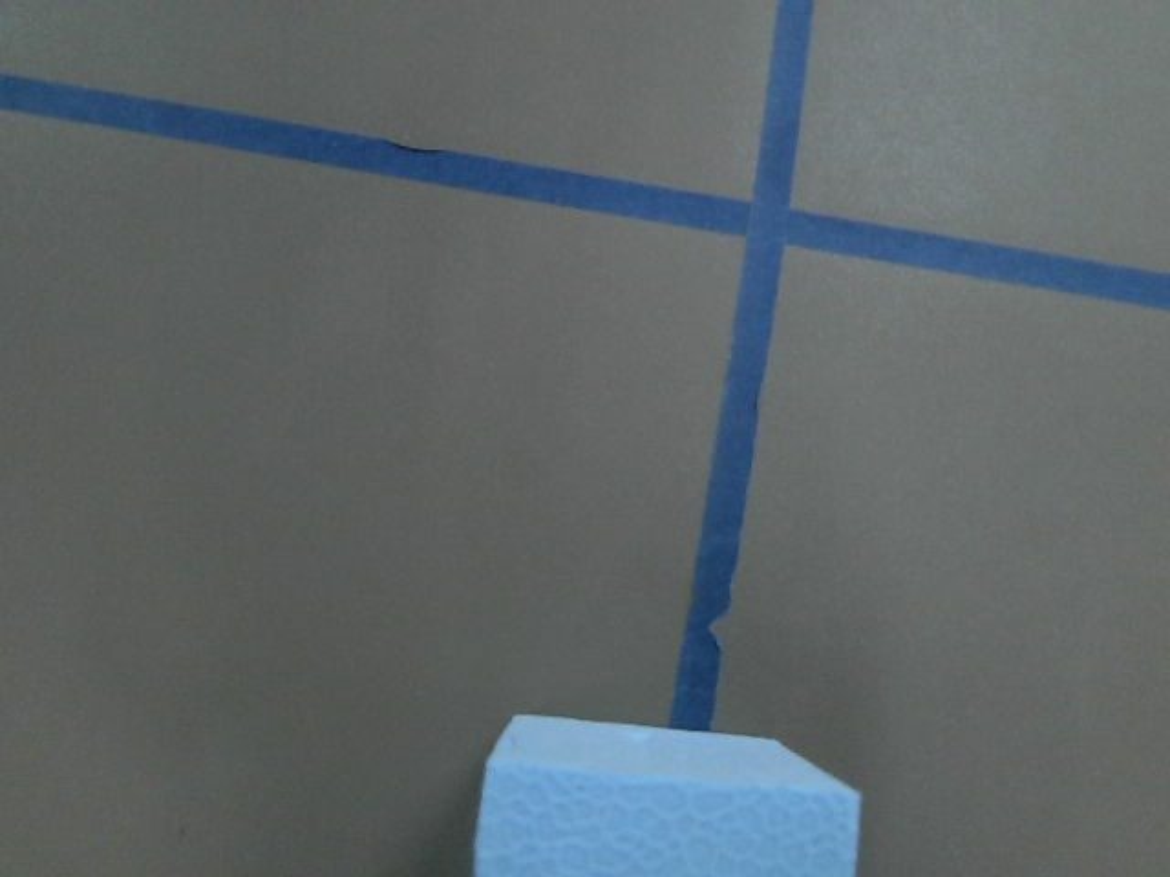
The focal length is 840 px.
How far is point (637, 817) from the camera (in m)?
0.145
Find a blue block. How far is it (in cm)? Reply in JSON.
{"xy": [595, 799], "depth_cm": 14.5}
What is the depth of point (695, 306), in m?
0.221
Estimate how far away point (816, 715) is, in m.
0.203
